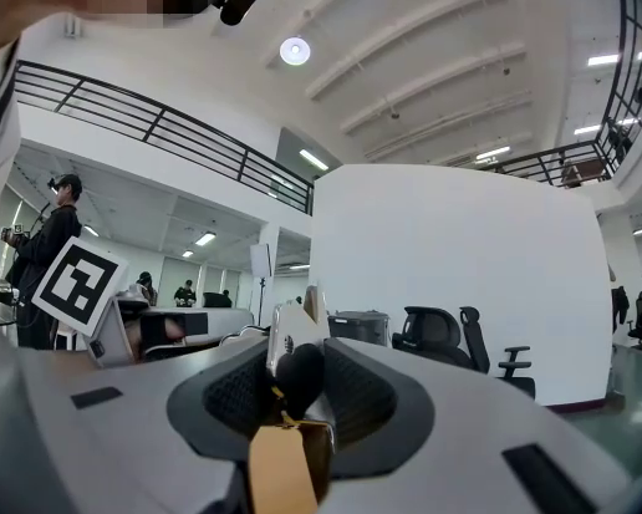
Estimate the distance from the camera to point (x=141, y=222). Tell me briefly.
Depth: 3.00 m.
Quick one: point (x=437, y=100) or point (x=408, y=171), which is farther out from the camera? Tell me briefly.
Point (x=437, y=100).
How far back is point (x=325, y=169) relative to point (x=270, y=298), as seen by the camera? Tell me briefly.
I'd say 3.54 m.
Depth reading at point (x=451, y=356)? Tell me briefly.
0.63 m from the camera.
i need the depth for point (x=258, y=98)
Tell me briefly.
Its depth is about 3.28 m.
Determine the distance from point (x=270, y=298) to point (x=437, y=100). Tell me briefly.
approx 6.87 m
Roughly how far is point (x=325, y=169) from point (x=258, y=98) in the actual scene? Tell me briefly.
Approximately 3.32 m.
